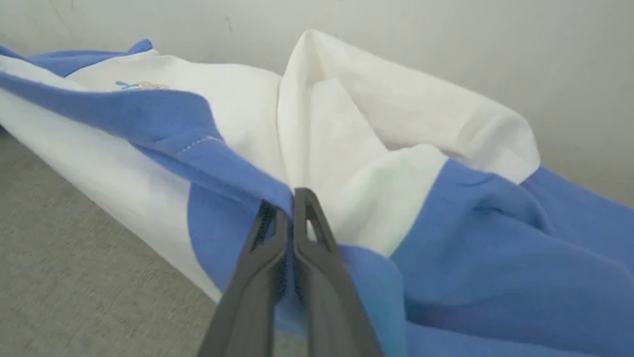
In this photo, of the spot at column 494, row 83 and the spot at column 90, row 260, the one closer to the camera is the spot at column 90, row 260.
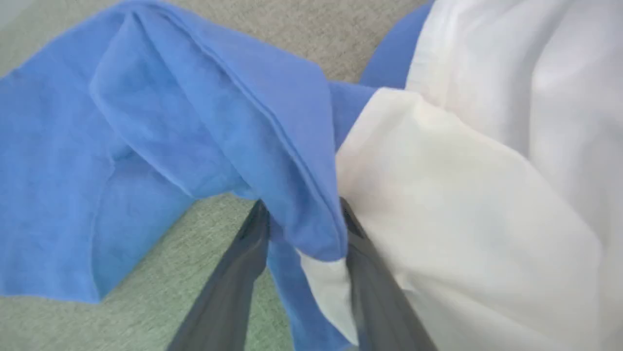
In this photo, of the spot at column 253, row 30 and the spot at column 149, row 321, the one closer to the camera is the spot at column 149, row 321.
